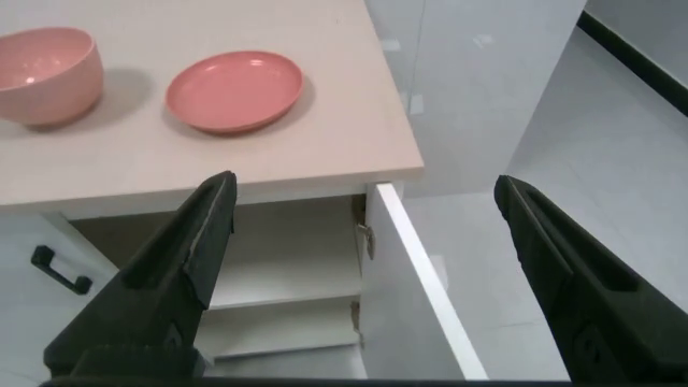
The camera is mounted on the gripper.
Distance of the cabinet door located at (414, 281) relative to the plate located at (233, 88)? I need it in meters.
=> ~0.339 meters.
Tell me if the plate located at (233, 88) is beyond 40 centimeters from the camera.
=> Yep.
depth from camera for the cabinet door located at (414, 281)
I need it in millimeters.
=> ~345 millimeters.
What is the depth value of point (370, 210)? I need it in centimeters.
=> ~44.7 centimeters.
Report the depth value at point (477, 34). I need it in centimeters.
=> ~94.0 centimeters.
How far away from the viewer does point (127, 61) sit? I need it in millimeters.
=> ~520 millimeters.
